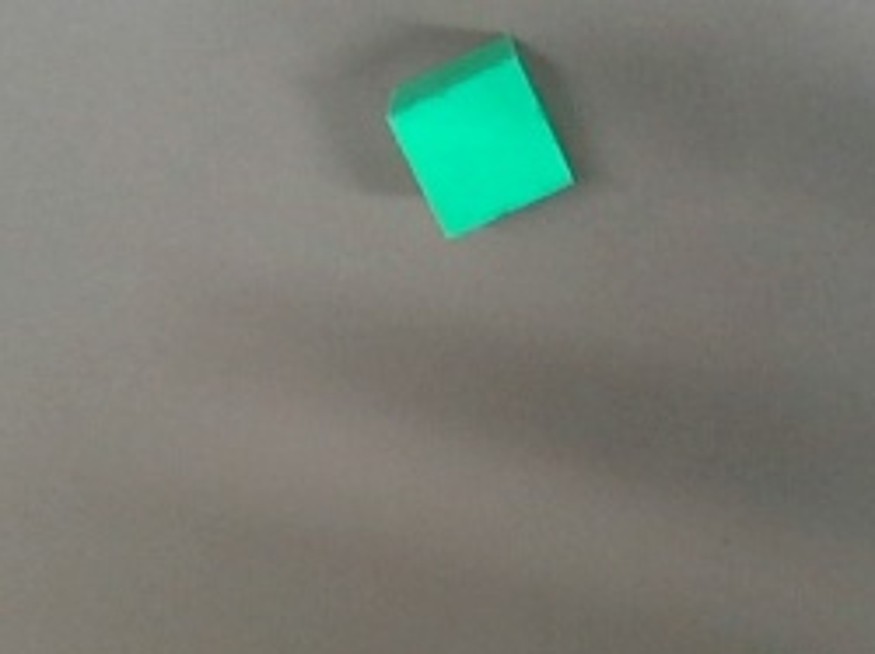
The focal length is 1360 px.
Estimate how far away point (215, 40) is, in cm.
33.7
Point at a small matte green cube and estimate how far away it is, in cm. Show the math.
Pixel: (470, 120)
Edge pixels: (445, 69), (511, 212)
Size in the image = √((511 - 445)² + (212 - 69)²) = 157 px
Real size ≈ 3.7 cm
Distance from the camera = focal length · real size / size in the image = 1360 · 3.7 / 157 = 32.1 cm
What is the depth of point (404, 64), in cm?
33.8
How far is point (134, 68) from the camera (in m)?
0.340
